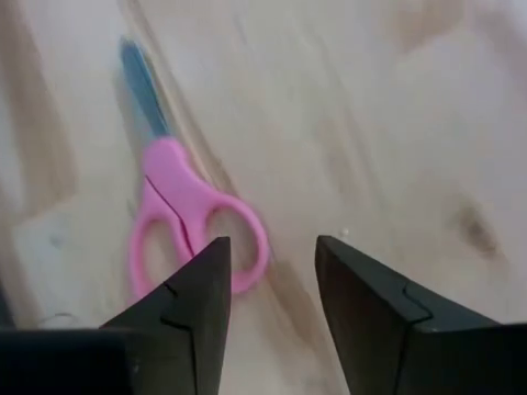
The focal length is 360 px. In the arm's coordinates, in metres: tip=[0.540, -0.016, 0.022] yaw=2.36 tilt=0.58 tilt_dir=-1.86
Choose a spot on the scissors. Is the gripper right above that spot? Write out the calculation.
Scissors: at (180, 201)
Going straight down, the gripper lands at: (295, 255)
Error right in the image: about -0.044 m
Error up in the image: about 0.021 m
Image right, in the arm's axes = (cos(yaw), sin(yaw)) = (cos(2.36), sin(2.36)) = (-0.710, 0.704)
Image up, in the arm's axes = (-sin(yaw), cos(yaw)) = (-0.704, -0.710)
Move = error right * image right + error up * image up = -0.044 * (-0.710, 0.704) + 0.021 * (-0.704, -0.710) = (0.016, -0.046) m
Goal = tip + move = (0.540, -0.016) + (0.016, -0.046) = (0.556, -0.062) m
Distance to move = sqrt(0.016^2 + (-0.046)^2) = 0.049 m
Lined up (within 0.02 m)? 0.049 >= 0.02, so no
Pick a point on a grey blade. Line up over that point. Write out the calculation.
Grey blade: at (136, 70)
Going straight down, the gripper lands at: (295, 255)
Error right in the image: about -0.067 m
Error up in the image: about 0.079 m
Image right, in the arm's axes = (cos(yaw), sin(yaw)) = (cos(2.36), sin(2.36)) = (-0.710, 0.704)
Image up, in the arm's axes = (-sin(yaw), cos(yaw)) = (-0.704, -0.710)
Move = error right * image right + error up * image up = -0.067 * (-0.710, 0.704) + 0.079 * (-0.704, -0.710) = (-0.008, -0.103) m
Goal = tip + move = (0.540, -0.016) + (-0.008, -0.103) = (0.532, -0.119) m
Distance to move = sqrt((-0.008)^2 + (-0.103)^2) = 0.103 m
Lined up before moving (within 0.02 m)? 0.103 >= 0.02, so no
